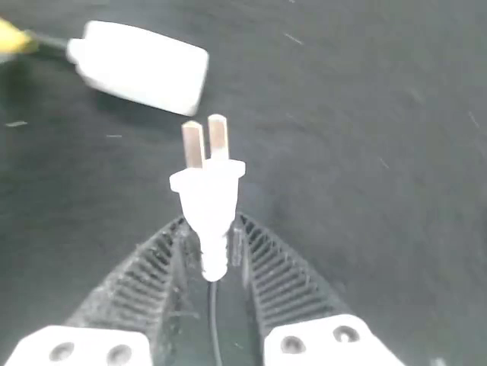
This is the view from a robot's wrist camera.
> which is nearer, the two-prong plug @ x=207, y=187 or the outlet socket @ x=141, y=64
the two-prong plug
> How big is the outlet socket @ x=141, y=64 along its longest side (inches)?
roughly 2.8 in
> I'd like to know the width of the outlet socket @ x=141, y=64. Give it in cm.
roughly 3.3 cm
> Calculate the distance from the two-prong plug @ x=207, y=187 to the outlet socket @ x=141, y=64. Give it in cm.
roughly 8.0 cm
